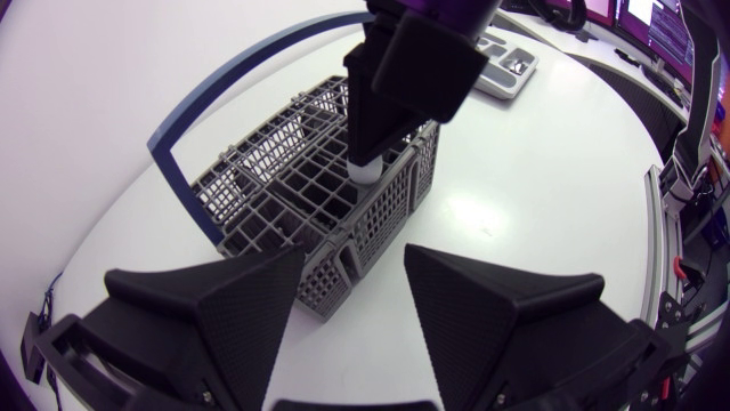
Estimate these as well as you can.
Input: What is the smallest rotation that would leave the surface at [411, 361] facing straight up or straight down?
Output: 0°.
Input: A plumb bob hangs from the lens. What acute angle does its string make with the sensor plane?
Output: 55°.
